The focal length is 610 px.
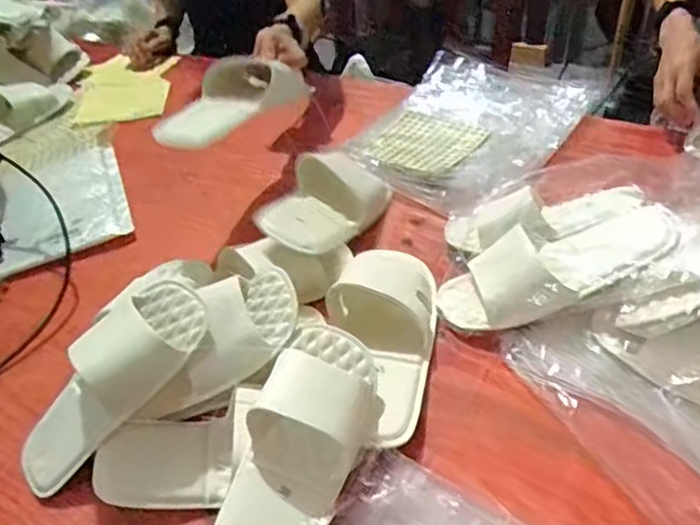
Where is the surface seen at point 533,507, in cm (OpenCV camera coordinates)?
(15.6, 20.8, 52.2)

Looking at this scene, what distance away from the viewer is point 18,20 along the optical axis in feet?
4.072

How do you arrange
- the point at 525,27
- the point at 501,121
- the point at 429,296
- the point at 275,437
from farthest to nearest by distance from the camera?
the point at 525,27 > the point at 501,121 > the point at 429,296 > the point at 275,437

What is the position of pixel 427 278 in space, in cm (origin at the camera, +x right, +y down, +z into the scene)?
(8.9, 1.9, 70.6)

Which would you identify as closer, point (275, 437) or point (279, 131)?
point (275, 437)

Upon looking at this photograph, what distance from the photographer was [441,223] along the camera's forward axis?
31.95 inches

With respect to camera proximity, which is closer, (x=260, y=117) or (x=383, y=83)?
(x=260, y=117)

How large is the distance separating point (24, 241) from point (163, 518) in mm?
516

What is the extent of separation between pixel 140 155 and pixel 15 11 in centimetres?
55.4

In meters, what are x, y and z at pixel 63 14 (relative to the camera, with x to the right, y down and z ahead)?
(-0.690, -0.597, 1.478)

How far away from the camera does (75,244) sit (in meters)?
0.806

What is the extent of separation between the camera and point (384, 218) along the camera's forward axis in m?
0.821

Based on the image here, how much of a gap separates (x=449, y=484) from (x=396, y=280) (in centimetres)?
22.6

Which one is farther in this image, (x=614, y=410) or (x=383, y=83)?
(x=383, y=83)

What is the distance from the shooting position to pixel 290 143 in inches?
39.97

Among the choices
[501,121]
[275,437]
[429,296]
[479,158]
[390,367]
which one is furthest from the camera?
[501,121]

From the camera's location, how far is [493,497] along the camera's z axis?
0.512 metres

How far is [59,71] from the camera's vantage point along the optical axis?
3.901 feet

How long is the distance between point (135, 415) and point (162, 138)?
0.335m

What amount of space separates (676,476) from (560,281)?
209 millimetres

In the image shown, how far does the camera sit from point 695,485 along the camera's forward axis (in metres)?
0.509

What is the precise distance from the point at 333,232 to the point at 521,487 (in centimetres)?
35.3

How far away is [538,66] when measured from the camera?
217.4cm
